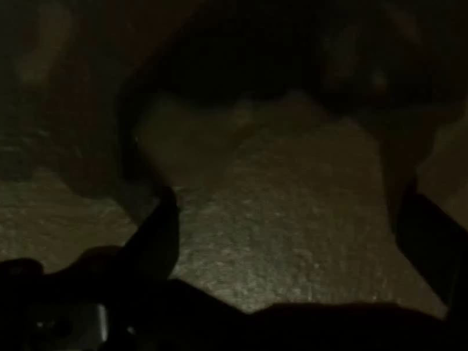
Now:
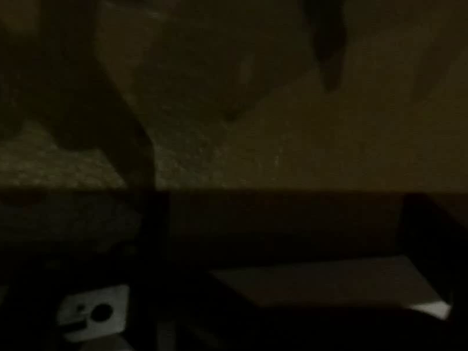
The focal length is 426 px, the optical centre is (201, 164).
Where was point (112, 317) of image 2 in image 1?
on the gripper
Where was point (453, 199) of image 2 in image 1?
hidden
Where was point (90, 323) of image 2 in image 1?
on the gripper
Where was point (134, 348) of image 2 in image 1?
on the gripper
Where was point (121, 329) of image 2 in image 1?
on the gripper
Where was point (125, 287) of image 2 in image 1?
on the gripper
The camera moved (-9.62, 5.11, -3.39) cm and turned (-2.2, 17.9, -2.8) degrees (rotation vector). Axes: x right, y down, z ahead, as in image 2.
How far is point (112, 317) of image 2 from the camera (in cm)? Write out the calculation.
Match in image 1: it moves with the camera, so can't triangulate
Estimated depth ≈ 11.7 cm
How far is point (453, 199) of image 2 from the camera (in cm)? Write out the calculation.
Match in image 1: hidden, so can't triangulate
Estimated depth ≈ 23.4 cm
